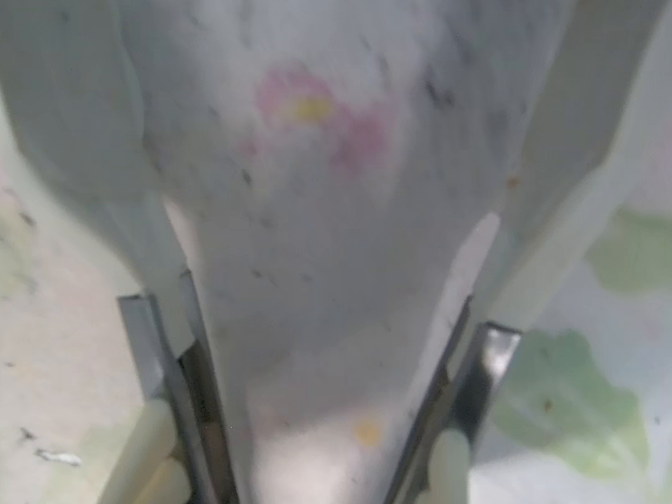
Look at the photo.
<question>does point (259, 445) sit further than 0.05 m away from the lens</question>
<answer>yep</answer>
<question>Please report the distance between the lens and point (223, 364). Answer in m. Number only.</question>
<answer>0.097</answer>
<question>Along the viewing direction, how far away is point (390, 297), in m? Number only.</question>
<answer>0.096</answer>
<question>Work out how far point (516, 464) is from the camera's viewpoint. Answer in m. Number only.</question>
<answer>0.105</answer>
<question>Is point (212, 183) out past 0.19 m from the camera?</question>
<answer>nope</answer>
